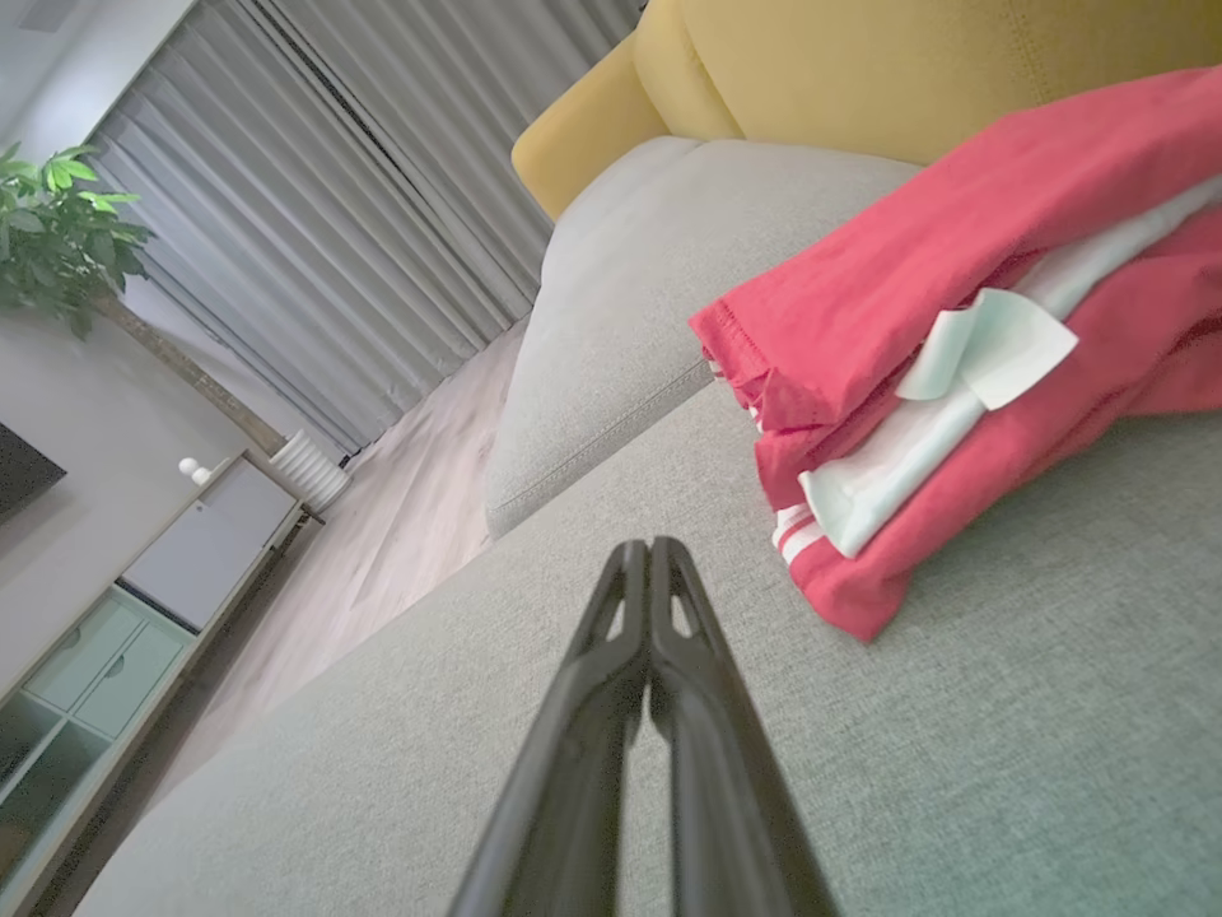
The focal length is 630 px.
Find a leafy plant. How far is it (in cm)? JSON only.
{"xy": [45, 233], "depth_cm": 248.6}
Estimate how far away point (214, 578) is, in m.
2.362
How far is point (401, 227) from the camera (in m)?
3.420
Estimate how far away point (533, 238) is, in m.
3.486
